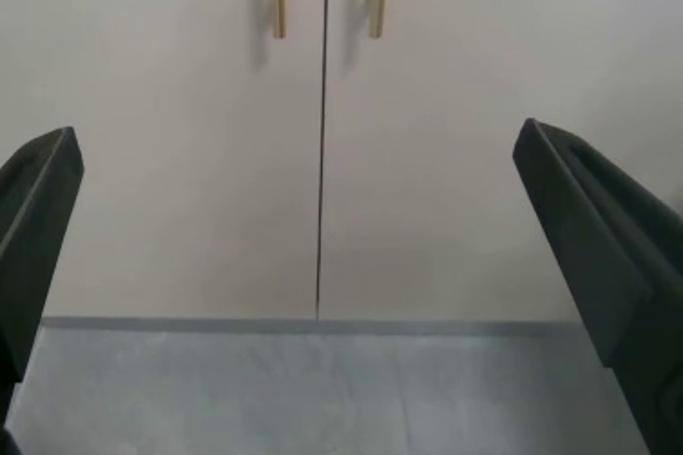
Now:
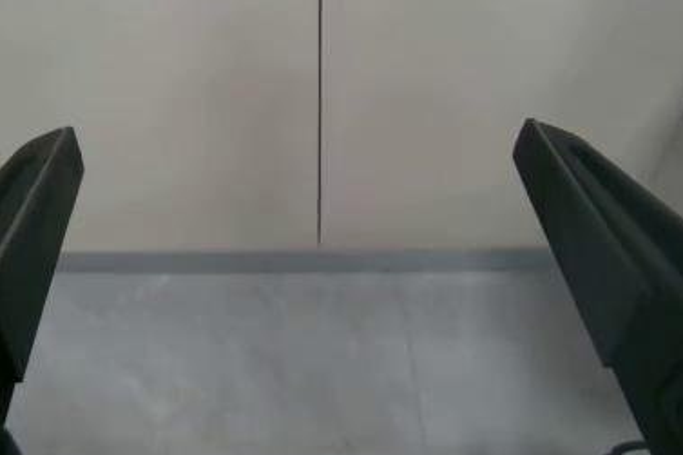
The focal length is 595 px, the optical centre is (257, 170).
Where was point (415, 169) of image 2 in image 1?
[414, 249]
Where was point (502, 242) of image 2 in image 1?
[501, 315]
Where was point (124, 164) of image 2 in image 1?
[120, 239]
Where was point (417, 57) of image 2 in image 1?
[419, 150]
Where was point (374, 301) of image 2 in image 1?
[369, 364]
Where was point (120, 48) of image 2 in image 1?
[118, 137]
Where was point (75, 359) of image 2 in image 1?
[69, 423]
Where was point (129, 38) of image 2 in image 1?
[128, 129]
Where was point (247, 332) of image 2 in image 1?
[242, 396]
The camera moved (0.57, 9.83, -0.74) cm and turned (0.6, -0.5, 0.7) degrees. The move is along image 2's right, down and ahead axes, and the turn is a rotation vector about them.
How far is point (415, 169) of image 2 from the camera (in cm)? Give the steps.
Match in image 1: (414, 249)
Lens distortion: small
Without the rotation = (414, 249) rotated by (-0.6, 0.5, -0.7) degrees = (421, 254)
Shift in y = 254 - 169 = 85 px
Pixels from centre = 254 - 170 = 84 px
Depth = (focal length · move down - pixels from centre · move ahead) / shift = (595 · 9.83 - 84 · (-0.74)) / 85 = (5848.85 - (-62.16)) / 85 = 5911.01 / 85 = 69.5 cm
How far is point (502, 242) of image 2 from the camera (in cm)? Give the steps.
Match in image 1: (501, 315)
Lens distortion: small
Without the rotation = (501, 315) rotated by (-0.6, 0.5, -0.7) degrees = (510, 319)
Shift in y = 319 - 242 = 77 px
Pixels from centre = 319 - 170 = 149 px
Depth = (focal length · move down - pixels from centre · move ahead) / shift = (595 · 9.83 - 149 · (-0.74)) / 77 = (5848.85 - (-110.26)) / 77 = 5959.11 / 77 = 77.4 cm
